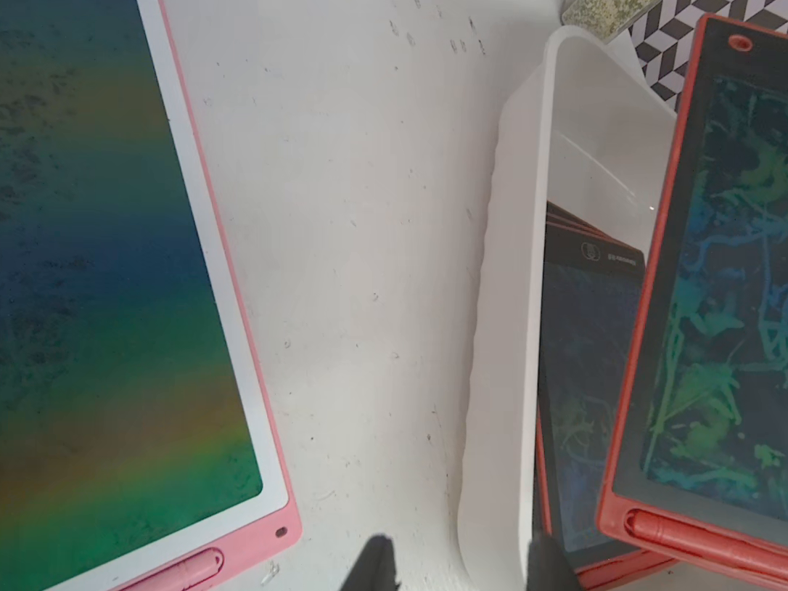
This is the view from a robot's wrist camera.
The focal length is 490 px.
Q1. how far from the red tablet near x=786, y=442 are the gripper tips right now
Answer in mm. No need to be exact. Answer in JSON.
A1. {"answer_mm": 161}

